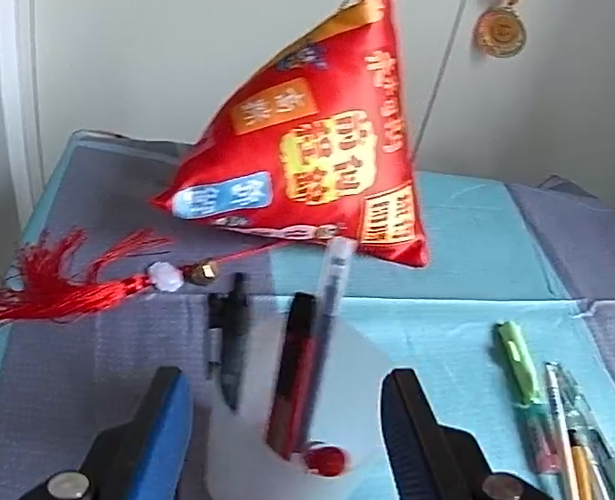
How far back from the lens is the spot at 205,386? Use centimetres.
30.0 centimetres.
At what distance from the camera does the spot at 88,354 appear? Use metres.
0.297 metres.
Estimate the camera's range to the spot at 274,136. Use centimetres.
32.2 centimetres.
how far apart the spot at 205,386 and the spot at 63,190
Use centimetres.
21.0 centimetres.
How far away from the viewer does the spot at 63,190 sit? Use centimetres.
40.1 centimetres.
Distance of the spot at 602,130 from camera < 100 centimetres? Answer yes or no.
Yes.
